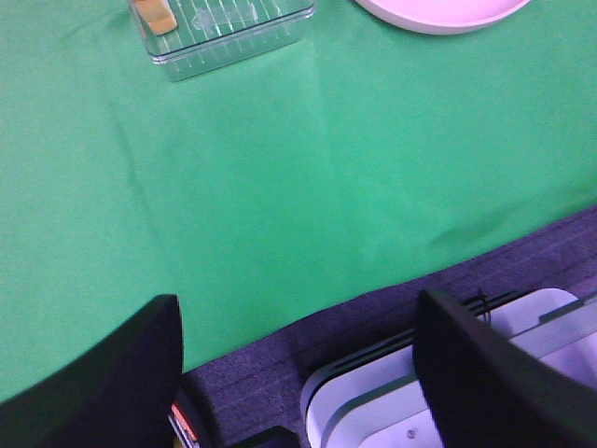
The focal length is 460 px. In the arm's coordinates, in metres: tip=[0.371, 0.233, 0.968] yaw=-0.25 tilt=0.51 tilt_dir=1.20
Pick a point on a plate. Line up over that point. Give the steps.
Plate: at (420, 16)
Where the gripper would land: (268, 288)
Error right in the image ≈ 0.124 m
Error up in the image ≈ 0.230 m
Image right, in the arm's axes = (cos(yaw), sin(yaw)) = (cos(-0.25), sin(-0.25)) = (0.969, -0.247)
Image up, in the arm's axes = (-sin(yaw), cos(yaw)) = (0.247, 0.969)
Move = error right × image right + error up × image up = 0.124 × (0.969, -0.247) + 0.230 × (0.247, 0.969) = (0.177, 0.192) m
Goal = tip + move = (0.371, 0.233) + (0.177, 0.192) = (0.548, 0.425) m
Distance to move = √(0.177² + 0.192²) = 0.261 m
Lined up before the move (within 0.02 m)? 0.261 ≥ 0.02, so no
